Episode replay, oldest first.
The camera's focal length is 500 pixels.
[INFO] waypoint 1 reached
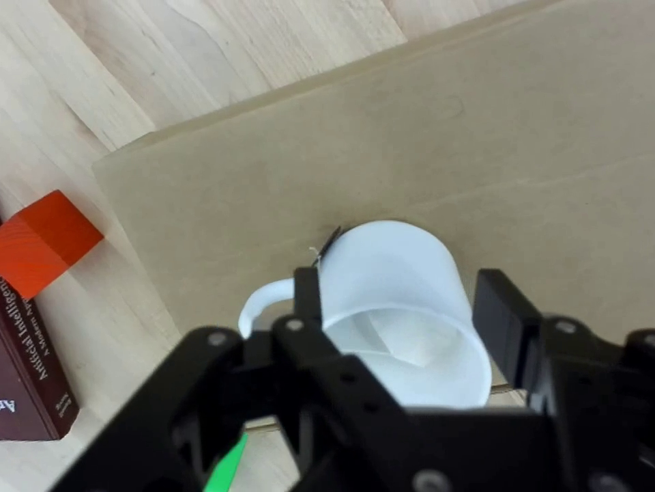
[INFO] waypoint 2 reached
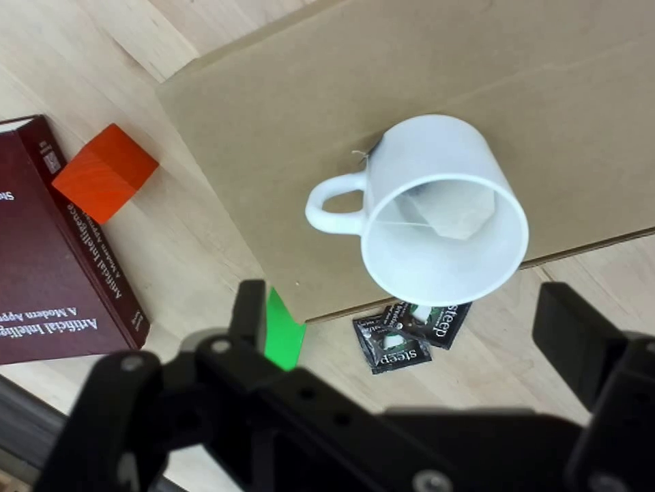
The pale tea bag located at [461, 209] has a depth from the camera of 28.7 centimeters.
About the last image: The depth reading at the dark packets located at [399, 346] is 51.4 centimeters.
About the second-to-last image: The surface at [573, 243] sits 27.0 centimeters from the camera.
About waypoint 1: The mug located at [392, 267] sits 21.8 centimeters from the camera.
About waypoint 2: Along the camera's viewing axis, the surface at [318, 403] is 8.9 centimeters out.
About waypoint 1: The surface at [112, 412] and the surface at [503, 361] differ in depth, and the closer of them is the surface at [503, 361].
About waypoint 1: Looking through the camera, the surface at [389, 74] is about 24.0 centimeters away.
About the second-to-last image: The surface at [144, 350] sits 43.4 centimeters from the camera.
